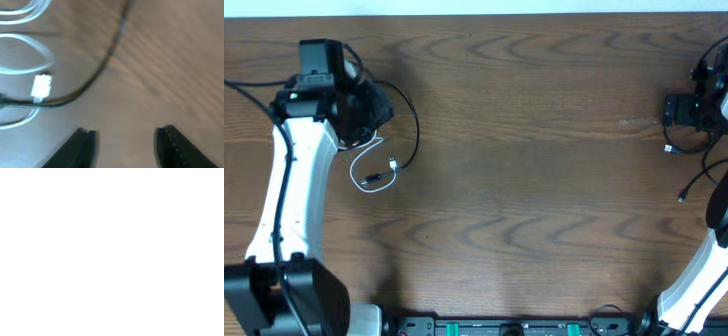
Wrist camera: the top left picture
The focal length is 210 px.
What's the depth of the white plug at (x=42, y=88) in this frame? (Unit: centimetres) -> 24.4 cm.
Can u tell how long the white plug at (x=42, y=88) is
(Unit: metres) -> 0.028 m.
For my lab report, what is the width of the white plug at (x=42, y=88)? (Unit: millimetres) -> 19 mm.
